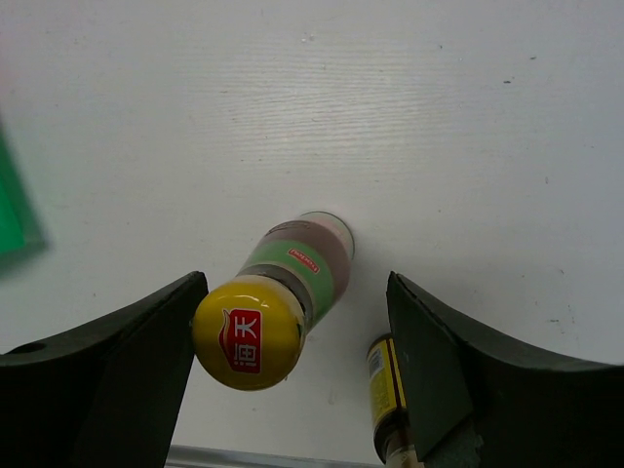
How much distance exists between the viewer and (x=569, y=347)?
278mm

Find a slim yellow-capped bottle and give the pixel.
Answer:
(292, 283)

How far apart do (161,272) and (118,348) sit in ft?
0.809

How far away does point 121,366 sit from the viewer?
0.274 ft

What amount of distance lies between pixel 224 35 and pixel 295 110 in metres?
0.077

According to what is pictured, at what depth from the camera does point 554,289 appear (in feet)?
0.900

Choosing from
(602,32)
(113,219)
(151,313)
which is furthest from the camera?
(113,219)

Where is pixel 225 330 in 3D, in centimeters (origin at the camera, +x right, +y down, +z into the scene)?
(-2.4, 2.5, 10.8)

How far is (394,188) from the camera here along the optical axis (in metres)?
0.280

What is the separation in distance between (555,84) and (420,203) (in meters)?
0.119

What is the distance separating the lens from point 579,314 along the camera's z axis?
0.274 meters

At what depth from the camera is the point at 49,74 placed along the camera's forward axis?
0.304m

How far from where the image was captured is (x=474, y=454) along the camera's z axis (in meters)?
0.076

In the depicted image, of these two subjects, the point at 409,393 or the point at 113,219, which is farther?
the point at 113,219

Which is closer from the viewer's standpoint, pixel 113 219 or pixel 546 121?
pixel 546 121

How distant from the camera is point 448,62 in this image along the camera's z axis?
10.39 inches

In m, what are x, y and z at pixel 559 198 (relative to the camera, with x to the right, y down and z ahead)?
(0.174, -0.029, 0.266)

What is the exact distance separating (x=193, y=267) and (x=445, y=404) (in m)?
0.257
